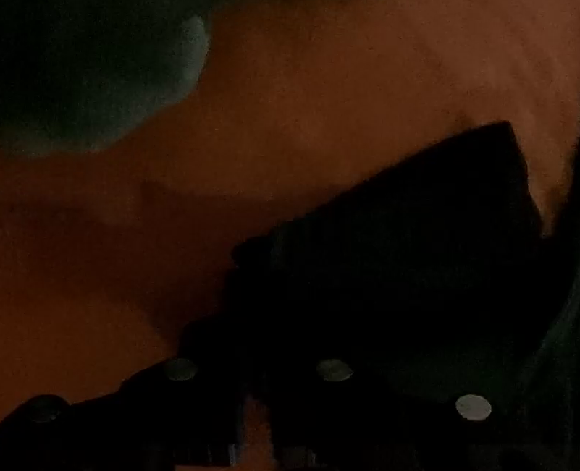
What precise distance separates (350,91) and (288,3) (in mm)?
43

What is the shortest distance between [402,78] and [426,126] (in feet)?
0.078

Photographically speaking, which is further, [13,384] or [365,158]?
[365,158]

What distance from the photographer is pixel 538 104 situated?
250 millimetres

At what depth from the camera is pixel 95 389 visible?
0.116 metres

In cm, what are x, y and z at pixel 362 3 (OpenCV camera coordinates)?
(3.4, -10.0, 17.5)

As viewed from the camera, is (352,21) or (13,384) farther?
(352,21)

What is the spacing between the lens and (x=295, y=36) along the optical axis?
157mm

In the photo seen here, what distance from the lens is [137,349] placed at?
0.123 m

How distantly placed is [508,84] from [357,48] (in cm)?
12.1

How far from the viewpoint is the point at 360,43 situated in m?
0.173

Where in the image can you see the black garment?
(404, 254)

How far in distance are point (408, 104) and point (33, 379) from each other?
17.6 cm

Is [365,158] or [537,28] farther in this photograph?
[537,28]

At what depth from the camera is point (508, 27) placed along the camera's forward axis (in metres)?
0.244

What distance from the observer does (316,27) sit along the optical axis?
0.531ft

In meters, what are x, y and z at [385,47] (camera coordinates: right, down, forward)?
(0.043, -0.081, 0.181)

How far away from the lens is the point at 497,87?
8.86 inches
